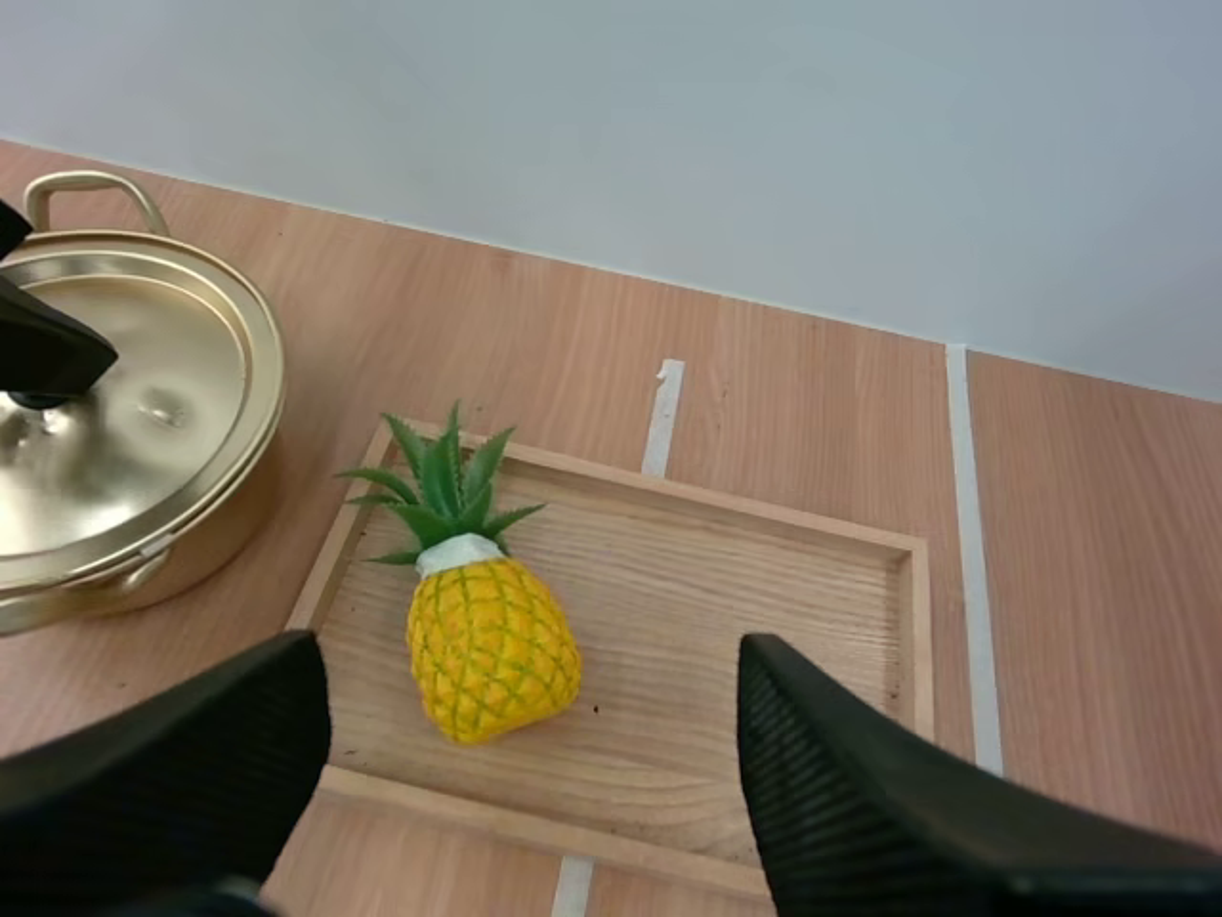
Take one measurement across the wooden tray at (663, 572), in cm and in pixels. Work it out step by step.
Physical size: about 15.8 cm
Edges: (570, 852), (657, 480)
Size in pixels = sqrt((657 - 570)^2 + (852 - 480)^2) = 382 px
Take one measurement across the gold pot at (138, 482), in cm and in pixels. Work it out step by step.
Physical size: about 18.2 cm
Edges: (142, 190), (142, 604)
Size in pixels = 604 - 190 = 414 px
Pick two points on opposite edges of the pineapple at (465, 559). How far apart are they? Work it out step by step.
Physical size: about 11.0 cm
Edges: (426, 443), (522, 725)
Size in pixels = sqrt((522 - 426)^2 + (725 - 443)^2) = 298 px
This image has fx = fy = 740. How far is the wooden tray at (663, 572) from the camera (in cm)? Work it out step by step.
Depth = focal length * physical size / size in pixels = 740 * 15.8 / 382 = 30.6 cm
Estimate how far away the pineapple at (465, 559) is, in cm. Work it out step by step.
Depth = focal length * physical size / size in pixels = 740 * 11.0 / 298 = 27.3 cm
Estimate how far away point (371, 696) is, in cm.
29.5
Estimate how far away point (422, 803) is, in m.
0.26
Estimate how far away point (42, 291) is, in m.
0.31
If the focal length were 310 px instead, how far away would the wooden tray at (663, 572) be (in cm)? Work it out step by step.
Depth = focal length * physical size / size in pixels = 310 * 15.8 / 382 = 12.8 cm
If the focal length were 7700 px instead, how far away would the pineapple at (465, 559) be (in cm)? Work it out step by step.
Depth = focal length * physical size / size in pixels = 7700 * 11.0 / 298 = 284.2 cm
